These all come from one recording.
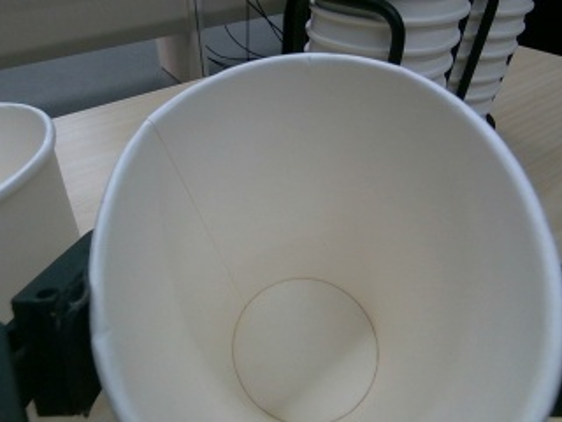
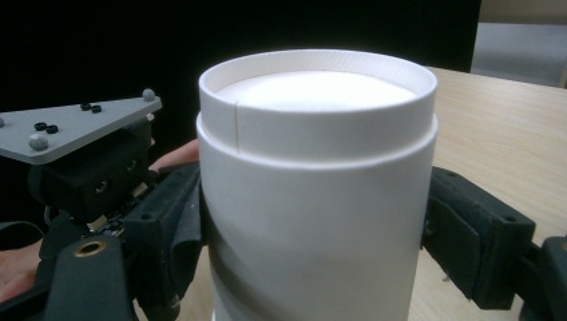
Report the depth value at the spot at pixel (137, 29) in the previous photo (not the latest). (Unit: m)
roughly 0.901 m

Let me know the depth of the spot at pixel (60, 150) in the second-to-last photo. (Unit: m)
roughly 0.300 m

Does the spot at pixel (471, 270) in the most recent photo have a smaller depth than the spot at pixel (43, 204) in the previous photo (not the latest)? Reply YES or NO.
YES

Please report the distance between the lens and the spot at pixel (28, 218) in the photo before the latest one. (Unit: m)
roughly 0.115 m

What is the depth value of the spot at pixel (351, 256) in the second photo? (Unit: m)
roughly 0.065 m

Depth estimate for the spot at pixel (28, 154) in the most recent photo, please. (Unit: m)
roughly 0.112 m

